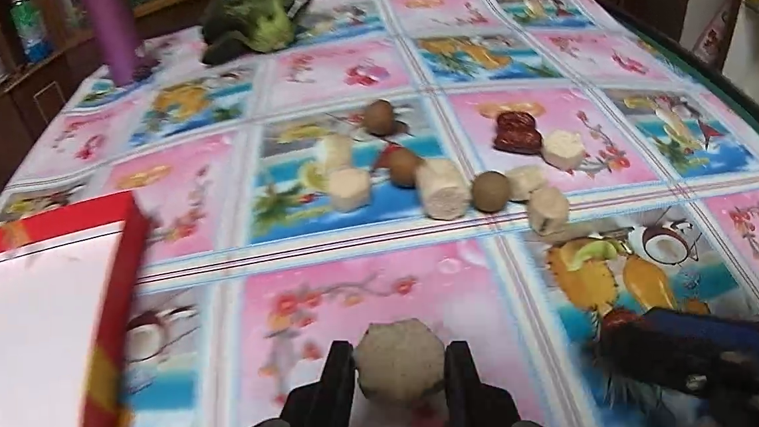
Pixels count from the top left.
> From where this photo was taken, how far away is the purple bottle at (121, 58)?
[A] 0.178m
[B] 0.383m
[B]
> Tell me how wide the pale rough ball at (402, 355) is.
[A] 0.011m
[B] 0.025m
[B]
